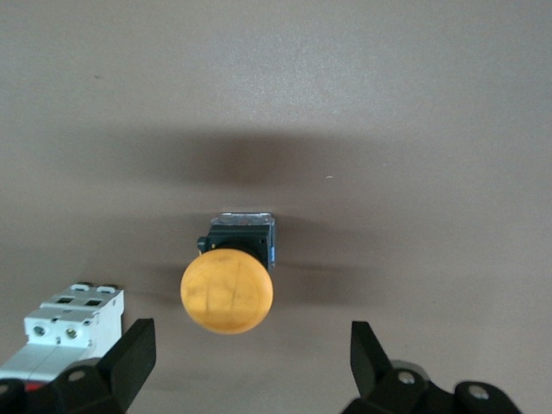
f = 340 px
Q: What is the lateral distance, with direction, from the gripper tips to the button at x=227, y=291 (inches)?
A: Left: 0.4 inches.
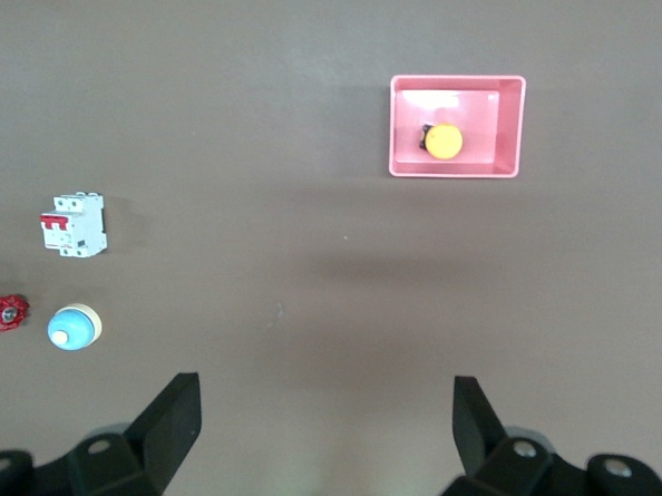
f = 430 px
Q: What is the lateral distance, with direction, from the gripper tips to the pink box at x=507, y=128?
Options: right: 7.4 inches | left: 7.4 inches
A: right: 7.4 inches
